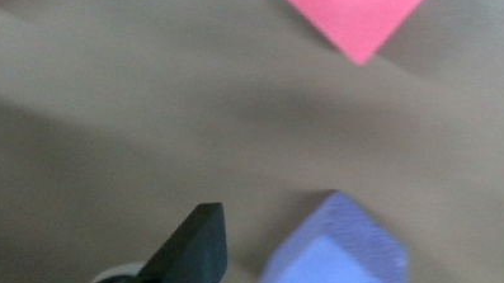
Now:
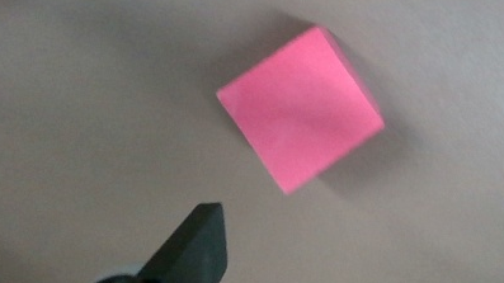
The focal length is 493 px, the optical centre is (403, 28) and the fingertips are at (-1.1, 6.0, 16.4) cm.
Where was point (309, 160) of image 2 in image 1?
[372, 31]
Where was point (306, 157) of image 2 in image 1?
[369, 29]
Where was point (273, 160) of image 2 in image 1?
[338, 34]
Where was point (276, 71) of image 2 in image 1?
out of view
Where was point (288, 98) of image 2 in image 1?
out of view
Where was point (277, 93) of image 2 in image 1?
out of view
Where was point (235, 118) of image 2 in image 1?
[292, 1]
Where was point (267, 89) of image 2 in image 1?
out of view
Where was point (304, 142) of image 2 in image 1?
[364, 11]
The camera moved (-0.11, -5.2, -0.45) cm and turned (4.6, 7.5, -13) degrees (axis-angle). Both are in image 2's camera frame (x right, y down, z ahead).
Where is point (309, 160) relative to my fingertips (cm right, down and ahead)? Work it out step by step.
Match in image 1: (372, 31)
Lens distortion: small
Corrected for the turn = (372, 31) rotated by (-4.6, -7.5, 13) degrees = (302, 56)
Disparity in y = 56 - 160 = -104 px
Pixels from centre = 56 - 28 = 28 px
Depth = (focal length * move down - pixels from centre * move ahead) / disparity = (493 * (-5.2) - 28 * (-0.45)) / (-104) = (-2563.6 - (-12.6)) / (-104) = -2551 / (-104) = 24.5 cm
Right of the camera = (x - centre x) * depth / focal length = (309 - 403) * 24.5 / 493 = -4.7 cm
Down from the camera = (y - centre y) * depth / focal length = (160 - 28) * 24.5 / 493 = 6.6 cm
Offset = (right, down, depth) - fingertips = (-4.7, 6.6, 24.5) - (-1.1, 6.0, 16.4) = (-3.6, 0.6, 8.1) cm
Would the fingertips close on that exact spot? no
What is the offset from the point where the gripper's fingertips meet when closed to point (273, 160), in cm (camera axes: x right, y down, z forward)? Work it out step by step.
Match in image 1: (338, 34)
Lens distortion: small
Corrected for the turn = (338, 34) rotated by (-4.6, -7.5, 13) degrees = (267, 51)
Disparity in y = 51 - 160 = -109 px
Pixels from centre = 51 - 28 = 23 px
Depth = (focal length * move down - pixels from centre * move ahead) / disparity = (493 * (-5.2) - 23 * (-0.45)) / (-109) = (-2563.6 - (-10.35)) / (-109) = -2553.25 / (-109) = 23.4 cm
Right of the camera = (x - centre x) * depth / focal length = (273 - 403) * 23.4 / 493 = -6.2 cm
Down from the camera = (y - centre y) * depth / focal length = (160 - 28) * 23.4 / 493 = 6.3 cm
Offset = (right, down, depth) - fingertips = (-6.2, 6.3, 23.4) - (-1.1, 6.0, 16.4) = (-5.1, 0.3, 7.0) cm
Would the fingertips close on that exact spot? no
